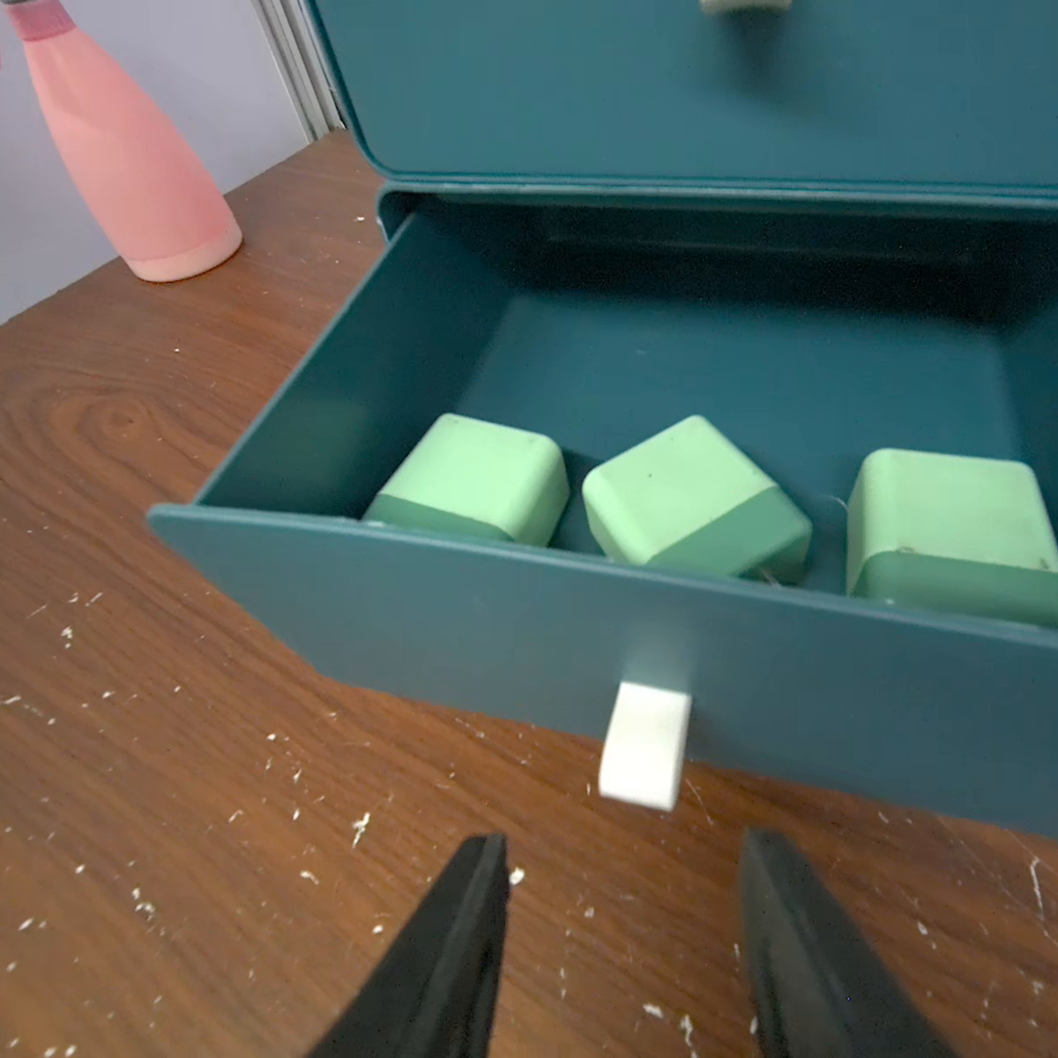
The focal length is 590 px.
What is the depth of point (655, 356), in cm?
19.5
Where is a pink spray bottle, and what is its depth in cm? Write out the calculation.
Pixel: (139, 174)
Edge pixels: (64, 162), (156, 104)
Span in the image = √((156 − 64)² + (162 − 104)²) = 109 px
Real span ≈ 7.3 cm
Depth = focal length × real span / span in the image = 590 × 7.3 / 109 = 39.5 cm
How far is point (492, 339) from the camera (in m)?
0.208
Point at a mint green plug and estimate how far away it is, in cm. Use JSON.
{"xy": [480, 479], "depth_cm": 15.2}
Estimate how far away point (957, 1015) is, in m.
0.167
